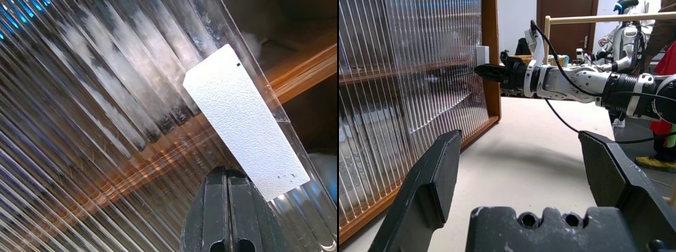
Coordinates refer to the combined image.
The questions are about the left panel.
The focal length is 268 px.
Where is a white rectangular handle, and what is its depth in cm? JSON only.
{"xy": [244, 120], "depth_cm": 9.3}
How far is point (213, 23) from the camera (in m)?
0.098
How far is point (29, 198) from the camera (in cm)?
14.3
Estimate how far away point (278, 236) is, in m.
0.073
